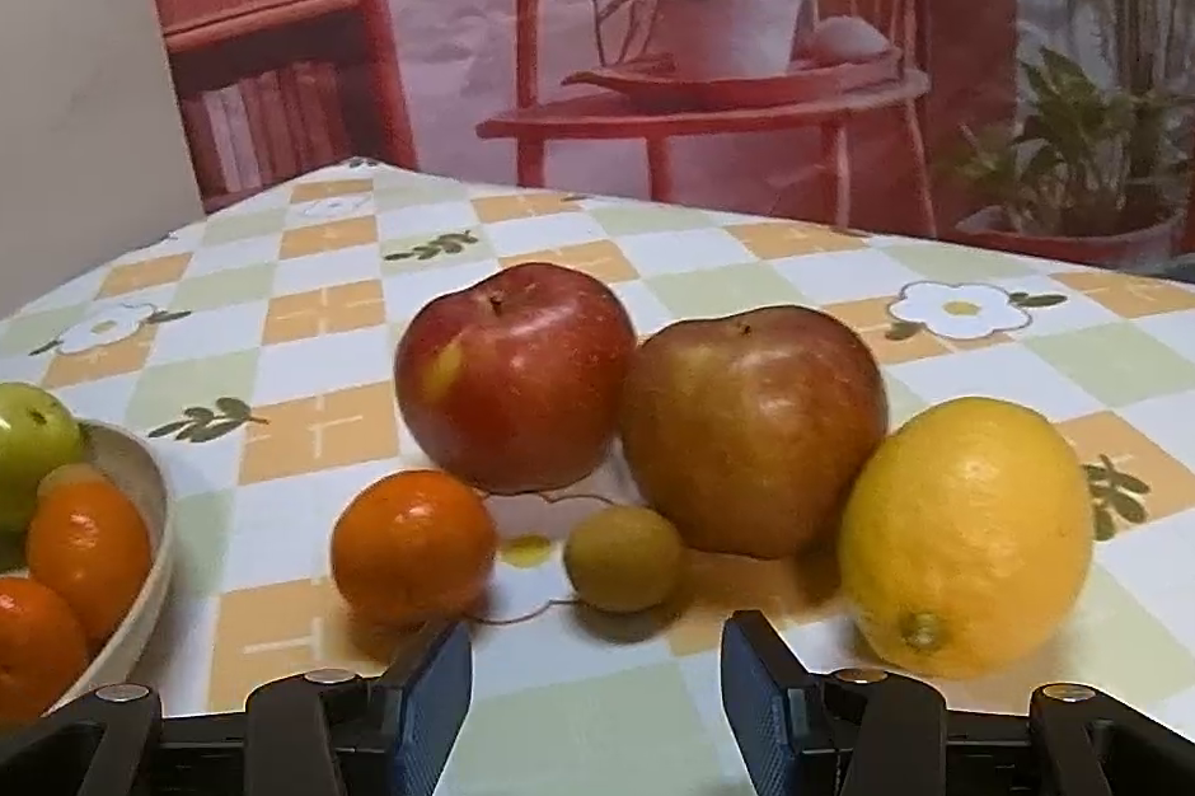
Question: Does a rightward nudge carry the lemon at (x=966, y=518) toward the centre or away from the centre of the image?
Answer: away from the centre

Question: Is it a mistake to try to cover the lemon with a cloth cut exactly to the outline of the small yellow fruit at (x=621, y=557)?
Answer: yes

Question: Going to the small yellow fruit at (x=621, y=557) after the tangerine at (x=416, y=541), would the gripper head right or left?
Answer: right

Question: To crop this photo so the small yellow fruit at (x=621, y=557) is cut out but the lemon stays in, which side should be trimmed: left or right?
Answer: left

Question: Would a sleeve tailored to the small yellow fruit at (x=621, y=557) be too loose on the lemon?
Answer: no

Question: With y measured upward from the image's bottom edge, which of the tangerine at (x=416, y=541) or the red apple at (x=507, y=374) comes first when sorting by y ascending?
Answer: the tangerine

